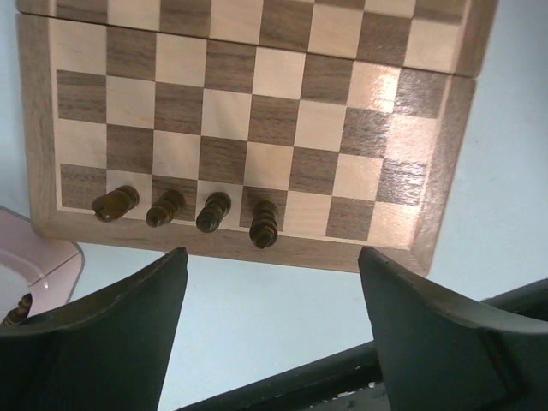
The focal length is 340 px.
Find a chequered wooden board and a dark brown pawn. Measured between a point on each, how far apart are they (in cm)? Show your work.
Chequered wooden board: at (426, 34), depth ≈ 20.4 cm
Dark brown pawn: at (111, 205), depth ≈ 19.5 cm
Offset across the image ≈ 21.7 cm
Depth offset = 20.4 − 19.5 = 0.9 cm
Total distance = √(offset across the image² + depth offset²) = √(21.7² + 0.9²) = 21.7 cm
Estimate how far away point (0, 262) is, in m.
0.204
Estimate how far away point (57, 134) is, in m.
0.214
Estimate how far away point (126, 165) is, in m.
0.220
